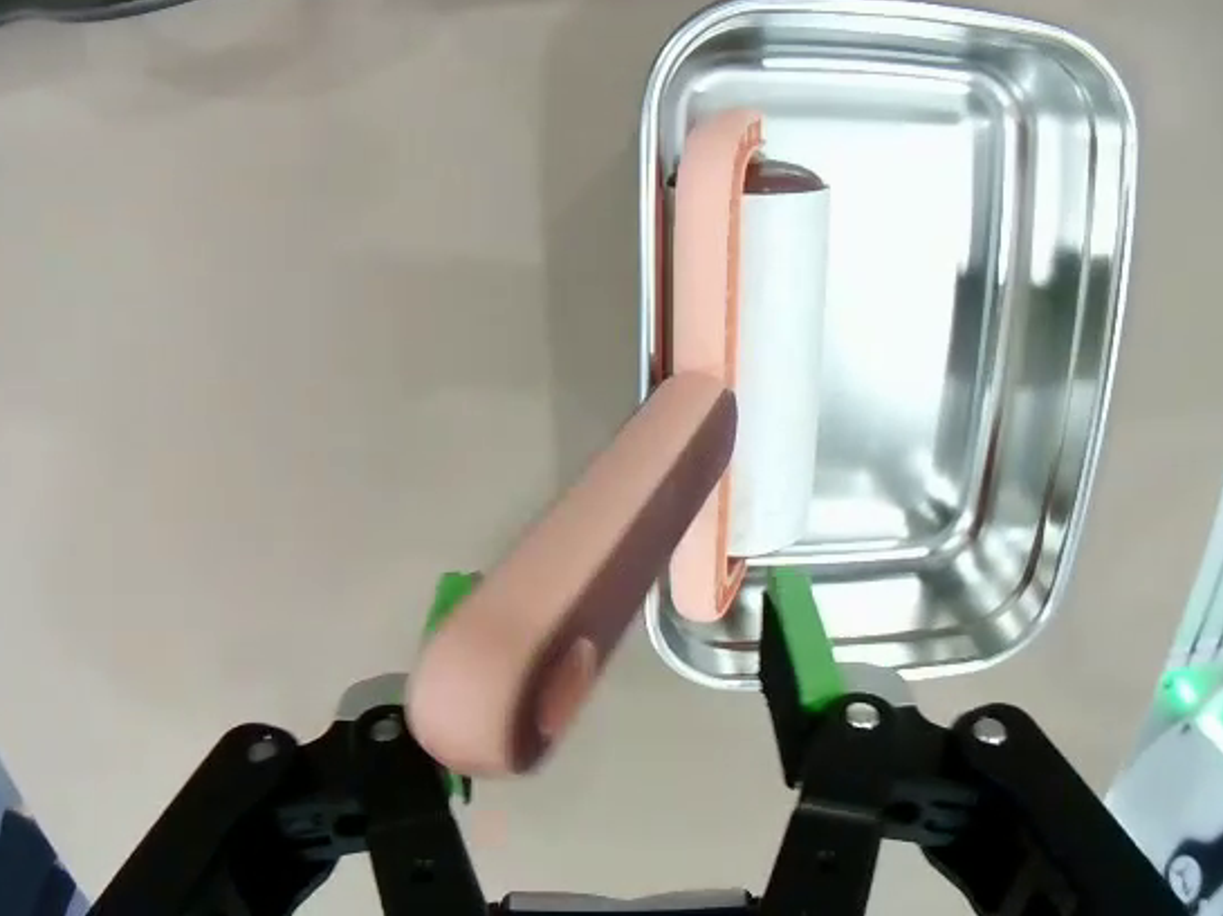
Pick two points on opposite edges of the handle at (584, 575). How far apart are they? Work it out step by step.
Actual size ≈ 2.3 cm
Endpoints: (528, 528), (633, 616)
Size in pixels = sqrt((633 - 528)^2 + (616 - 528)^2) = 137 px
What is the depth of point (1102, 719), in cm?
30.8
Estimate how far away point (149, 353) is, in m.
0.248
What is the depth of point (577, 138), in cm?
22.7
